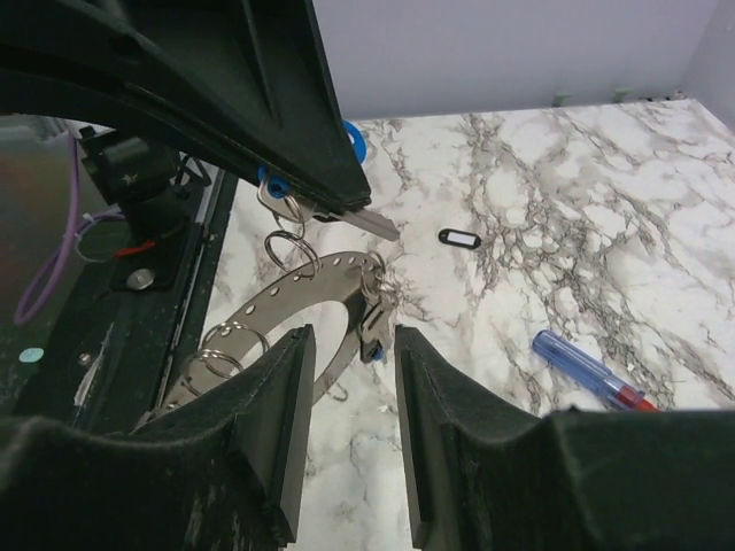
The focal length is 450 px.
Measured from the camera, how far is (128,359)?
1.416 ft

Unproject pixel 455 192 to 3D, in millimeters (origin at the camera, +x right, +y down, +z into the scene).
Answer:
(108, -111, 576)

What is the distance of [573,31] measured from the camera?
2.231 ft

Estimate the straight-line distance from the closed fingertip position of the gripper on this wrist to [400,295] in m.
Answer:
0.320

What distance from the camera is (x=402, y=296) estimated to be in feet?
1.527

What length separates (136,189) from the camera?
464 mm

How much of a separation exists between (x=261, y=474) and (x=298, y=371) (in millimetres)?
38

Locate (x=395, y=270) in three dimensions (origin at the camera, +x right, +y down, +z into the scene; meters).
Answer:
(0.027, -0.009, 0.491)

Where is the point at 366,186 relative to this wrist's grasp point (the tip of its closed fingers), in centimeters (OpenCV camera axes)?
(0.4, -5.1, 0.4)

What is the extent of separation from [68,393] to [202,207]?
0.891ft

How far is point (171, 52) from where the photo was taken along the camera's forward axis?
133 millimetres

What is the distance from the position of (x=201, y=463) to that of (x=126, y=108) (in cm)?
12.6

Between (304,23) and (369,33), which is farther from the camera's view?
(369,33)

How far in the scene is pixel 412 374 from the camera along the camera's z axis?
0.329 ft

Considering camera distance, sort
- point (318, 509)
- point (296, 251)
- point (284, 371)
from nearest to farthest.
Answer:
point (284, 371)
point (318, 509)
point (296, 251)

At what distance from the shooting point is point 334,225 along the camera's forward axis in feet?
1.785

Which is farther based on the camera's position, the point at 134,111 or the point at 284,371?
the point at 134,111

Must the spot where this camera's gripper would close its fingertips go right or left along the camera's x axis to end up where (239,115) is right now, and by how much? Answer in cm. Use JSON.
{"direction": "left", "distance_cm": 3.4}

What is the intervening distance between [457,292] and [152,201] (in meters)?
0.347

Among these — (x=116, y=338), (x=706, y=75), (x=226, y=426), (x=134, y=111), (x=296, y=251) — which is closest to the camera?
(x=226, y=426)

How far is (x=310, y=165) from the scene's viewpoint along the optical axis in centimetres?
14.5

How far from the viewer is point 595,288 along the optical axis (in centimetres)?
46.0

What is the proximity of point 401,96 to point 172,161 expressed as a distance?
41.2 centimetres

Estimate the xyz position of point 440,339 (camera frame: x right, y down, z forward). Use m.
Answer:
(0.066, 0.058, 0.429)

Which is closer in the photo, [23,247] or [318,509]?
[318,509]

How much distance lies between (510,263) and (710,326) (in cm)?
19.3

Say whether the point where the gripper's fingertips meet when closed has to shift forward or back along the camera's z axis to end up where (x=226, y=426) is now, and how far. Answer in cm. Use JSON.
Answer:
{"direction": "back", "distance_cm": 7.9}
